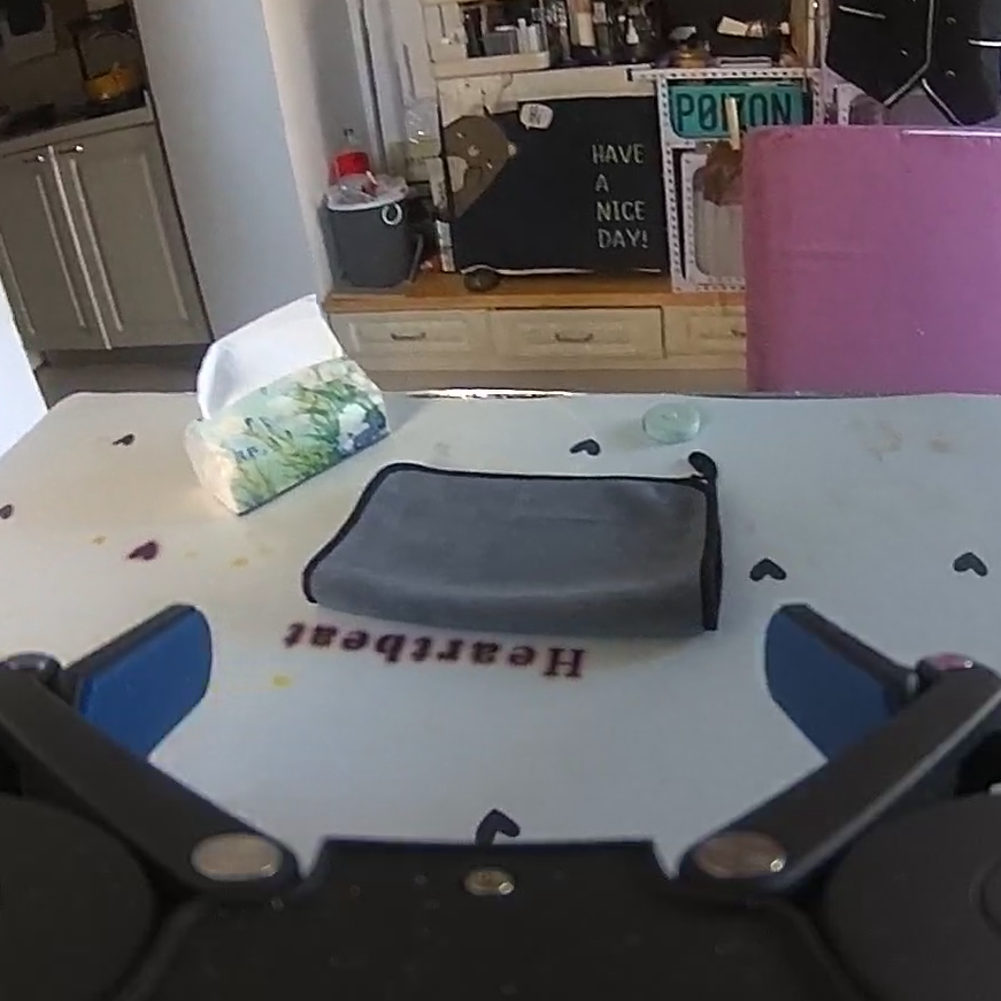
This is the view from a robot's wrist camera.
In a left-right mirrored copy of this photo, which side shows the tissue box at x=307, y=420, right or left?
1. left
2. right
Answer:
2
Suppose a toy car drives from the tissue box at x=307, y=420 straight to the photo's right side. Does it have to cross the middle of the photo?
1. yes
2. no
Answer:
1
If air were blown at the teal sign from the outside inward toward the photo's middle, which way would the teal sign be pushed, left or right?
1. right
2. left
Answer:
2
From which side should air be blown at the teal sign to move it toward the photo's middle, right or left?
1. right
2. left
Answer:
1
